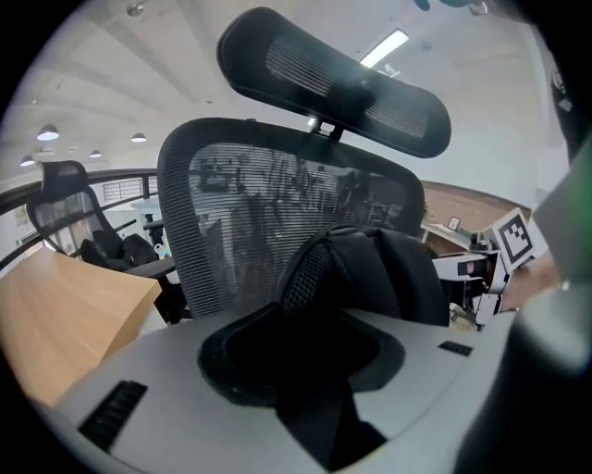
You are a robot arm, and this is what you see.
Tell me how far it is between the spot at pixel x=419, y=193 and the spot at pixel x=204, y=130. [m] About 0.466 m, straight-line.
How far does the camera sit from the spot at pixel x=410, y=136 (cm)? I'd say 17.1 cm.
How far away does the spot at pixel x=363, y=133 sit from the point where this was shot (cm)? Its depth is about 17.6 cm.
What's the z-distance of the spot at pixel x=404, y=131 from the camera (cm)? That's 16.8 cm.
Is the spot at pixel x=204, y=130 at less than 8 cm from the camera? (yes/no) No.
